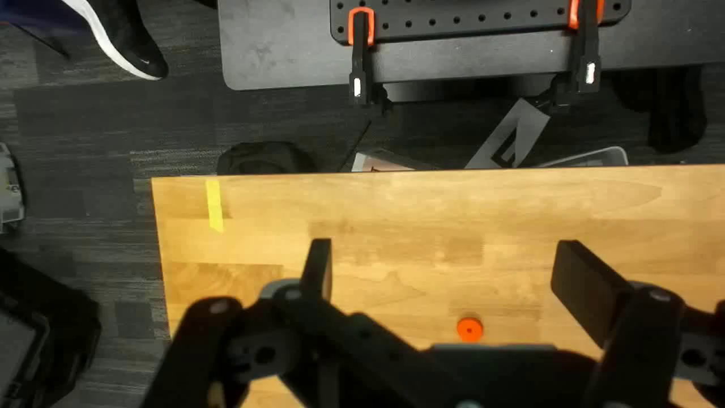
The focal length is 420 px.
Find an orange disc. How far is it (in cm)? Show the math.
Position in the image: (469, 329)
Edges: (456, 329), (483, 329)
Size in the image = 483 − 456 = 27 px
True size ≈ 4.0 cm
Distance = focal length × true size ÷ size in the image = 420 × 4.0 ÷ 27 = 62.2 cm
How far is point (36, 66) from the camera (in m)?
1.855
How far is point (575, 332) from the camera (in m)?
0.600
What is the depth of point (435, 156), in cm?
138.7
